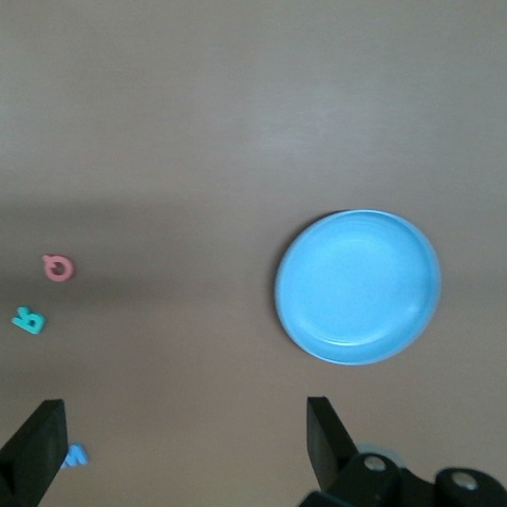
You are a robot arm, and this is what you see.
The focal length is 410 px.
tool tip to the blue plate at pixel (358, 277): 16 inches
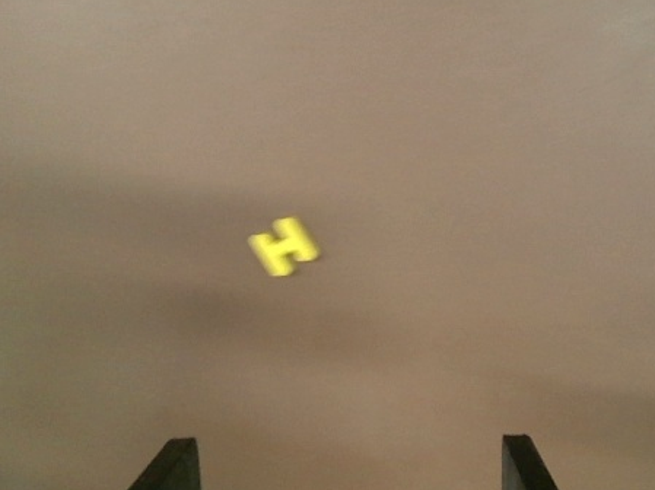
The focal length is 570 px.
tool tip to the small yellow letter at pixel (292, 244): 9 inches
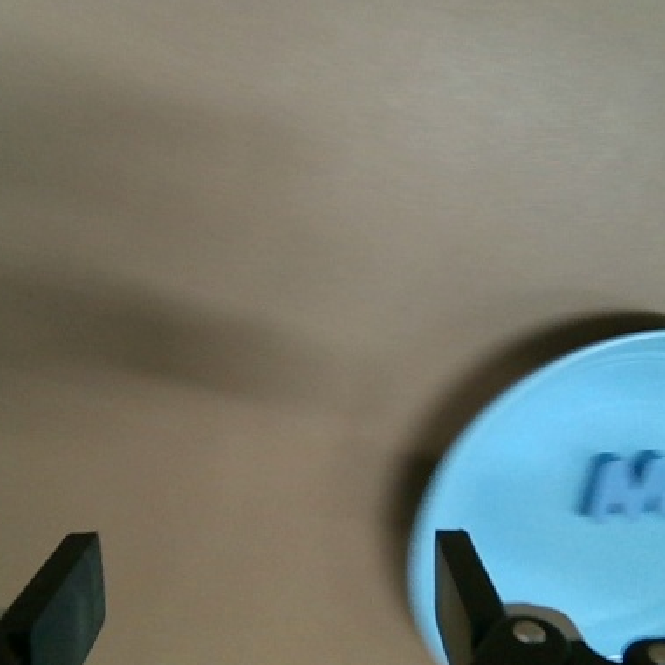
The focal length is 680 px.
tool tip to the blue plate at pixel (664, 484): 8 inches
